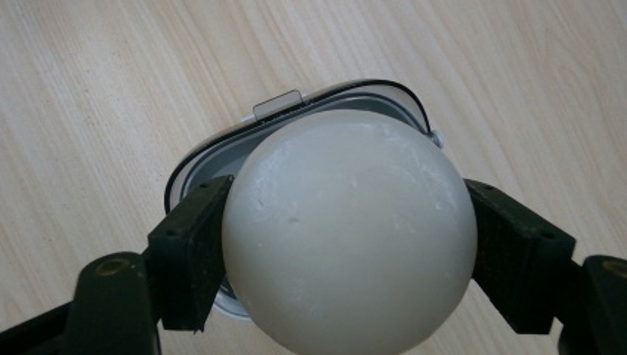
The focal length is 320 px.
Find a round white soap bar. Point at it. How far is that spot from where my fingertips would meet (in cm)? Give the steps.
Where the fingertips would meet: at (338, 196), depth: about 11.2 cm
Round white soap bar: at (349, 228), depth: about 7.3 cm
Forward = object depth - fingertip depth = 7.3 - 11.2 = -3.9 cm
Right of the fingertips: about 0.0 cm
Down from the fingertips: about 0.5 cm
Distance = sqrt(forward^2 + right^2 + down^2) = sqrt((-3.9)^2 + 0.0^2 + 0.5^2) = 3.9 cm
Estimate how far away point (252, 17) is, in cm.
19.5
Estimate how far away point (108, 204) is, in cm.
18.6
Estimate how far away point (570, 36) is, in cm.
20.9
